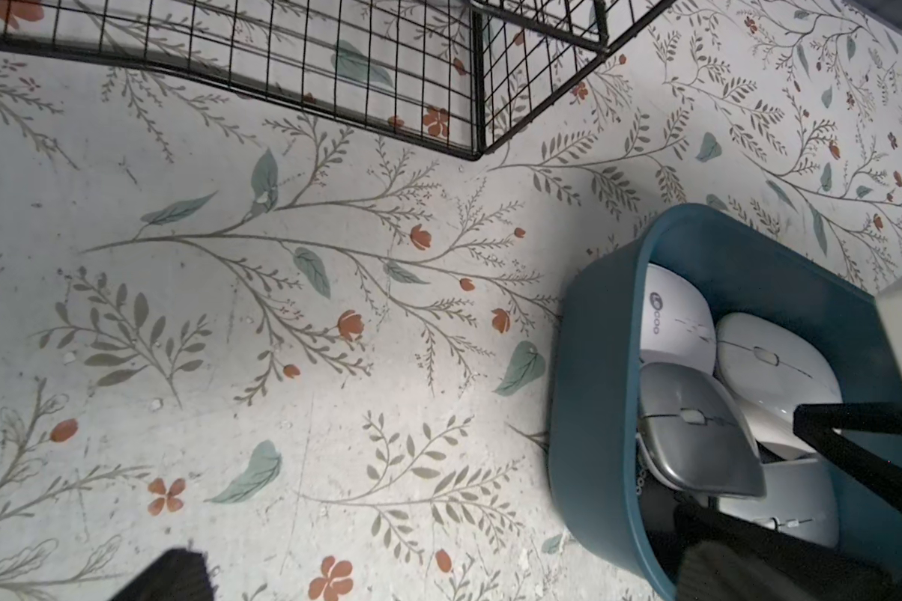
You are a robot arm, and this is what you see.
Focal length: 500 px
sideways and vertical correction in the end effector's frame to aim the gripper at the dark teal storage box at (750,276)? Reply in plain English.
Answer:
The sideways and vertical offset from the gripper's axis to the dark teal storage box at (750,276) is 18.0 centimeters right and 3.7 centimeters down.
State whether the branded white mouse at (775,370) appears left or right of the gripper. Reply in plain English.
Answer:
Relative to my fingers, the branded white mouse at (775,370) is on my right.
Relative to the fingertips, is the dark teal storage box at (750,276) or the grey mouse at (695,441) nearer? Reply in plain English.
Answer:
Of the dark teal storage box at (750,276) and the grey mouse at (695,441), the one closer to the gripper's fingertips is the grey mouse.
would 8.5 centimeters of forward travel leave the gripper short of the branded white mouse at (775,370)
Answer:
Yes.
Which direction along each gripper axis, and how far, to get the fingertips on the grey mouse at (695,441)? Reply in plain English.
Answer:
In the end effector's own frame, reaching the grey mouse at (695,441) takes a move of 11.6 centimeters right, 7.1 centimeters down and 10.8 centimeters forward.
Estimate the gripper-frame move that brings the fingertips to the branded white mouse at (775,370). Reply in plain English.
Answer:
The hand-frame displacement from the fingertips to the branded white mouse at (775,370) is 19.8 centimeters right, 8.4 centimeters down and 17.7 centimeters forward.
